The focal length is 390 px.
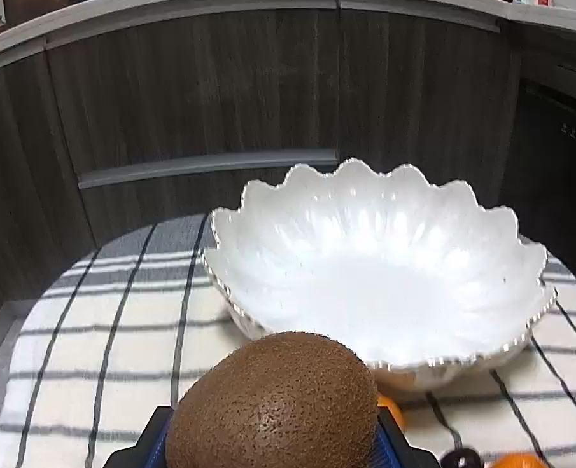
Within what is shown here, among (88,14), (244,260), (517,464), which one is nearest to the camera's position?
(517,464)

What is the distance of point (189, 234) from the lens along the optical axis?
1.470 feet

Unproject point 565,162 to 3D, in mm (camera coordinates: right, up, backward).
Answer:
(524, 166, -605)

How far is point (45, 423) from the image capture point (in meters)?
0.223

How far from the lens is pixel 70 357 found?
282 mm

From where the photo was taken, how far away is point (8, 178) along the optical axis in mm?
779

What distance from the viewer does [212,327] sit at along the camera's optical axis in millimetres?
313

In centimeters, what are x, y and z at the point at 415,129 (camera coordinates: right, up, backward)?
(28.0, 24.0, -81.8)

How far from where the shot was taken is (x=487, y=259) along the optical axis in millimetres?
343

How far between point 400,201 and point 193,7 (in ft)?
1.846

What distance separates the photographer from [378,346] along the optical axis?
284 millimetres

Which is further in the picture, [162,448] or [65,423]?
[65,423]

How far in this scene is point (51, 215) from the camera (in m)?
0.849

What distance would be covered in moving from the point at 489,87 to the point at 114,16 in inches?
31.31

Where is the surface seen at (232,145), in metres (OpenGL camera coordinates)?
(-0.115, 0.191, -0.821)

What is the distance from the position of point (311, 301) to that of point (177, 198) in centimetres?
61.5

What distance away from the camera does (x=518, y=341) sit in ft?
0.647

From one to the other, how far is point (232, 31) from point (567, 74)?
63.5cm

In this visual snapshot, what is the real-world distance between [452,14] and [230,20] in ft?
1.475

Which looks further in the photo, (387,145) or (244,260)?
(387,145)

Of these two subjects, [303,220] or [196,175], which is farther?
[196,175]

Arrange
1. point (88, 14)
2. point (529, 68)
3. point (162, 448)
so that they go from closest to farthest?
point (162, 448) → point (88, 14) → point (529, 68)

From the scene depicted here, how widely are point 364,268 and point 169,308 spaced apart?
18.6 centimetres
